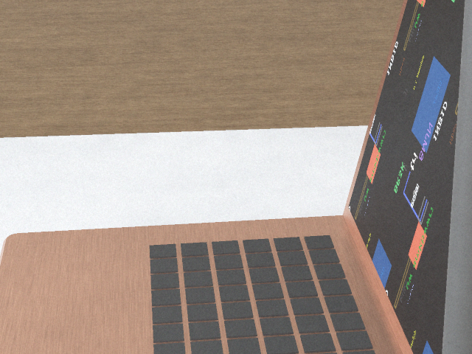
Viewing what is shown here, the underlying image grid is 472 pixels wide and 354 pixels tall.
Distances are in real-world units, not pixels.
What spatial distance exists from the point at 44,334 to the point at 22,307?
0.033 m

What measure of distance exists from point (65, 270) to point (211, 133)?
267 millimetres

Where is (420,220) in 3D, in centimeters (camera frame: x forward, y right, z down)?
(56.2, 9.4, 2.2)

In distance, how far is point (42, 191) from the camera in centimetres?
78.3

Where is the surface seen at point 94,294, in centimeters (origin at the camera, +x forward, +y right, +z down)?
(61.8, -7.9, 6.6)

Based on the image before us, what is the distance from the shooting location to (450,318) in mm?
290

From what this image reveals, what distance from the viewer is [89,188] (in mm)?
786

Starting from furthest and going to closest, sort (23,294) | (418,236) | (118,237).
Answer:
(118,237) → (23,294) → (418,236)

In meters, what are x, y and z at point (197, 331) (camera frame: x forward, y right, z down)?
(0.578, -0.020, 0.081)

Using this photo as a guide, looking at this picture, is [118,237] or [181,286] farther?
[118,237]

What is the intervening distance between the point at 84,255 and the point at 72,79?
2482 millimetres

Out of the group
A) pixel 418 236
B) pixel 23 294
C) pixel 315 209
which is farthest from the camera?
pixel 315 209

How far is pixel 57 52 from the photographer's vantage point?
10.952 feet

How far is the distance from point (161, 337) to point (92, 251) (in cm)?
11.2

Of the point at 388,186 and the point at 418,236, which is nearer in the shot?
the point at 418,236

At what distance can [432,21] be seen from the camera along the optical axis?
1.960ft

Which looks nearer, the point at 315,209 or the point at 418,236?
the point at 418,236

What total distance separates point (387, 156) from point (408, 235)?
0.073 meters

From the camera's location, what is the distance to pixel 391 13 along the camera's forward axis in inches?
145.18

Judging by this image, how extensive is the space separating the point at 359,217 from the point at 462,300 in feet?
1.262

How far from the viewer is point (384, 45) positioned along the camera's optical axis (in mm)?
3348

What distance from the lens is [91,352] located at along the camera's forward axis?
0.562 meters

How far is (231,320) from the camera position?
23.20 inches
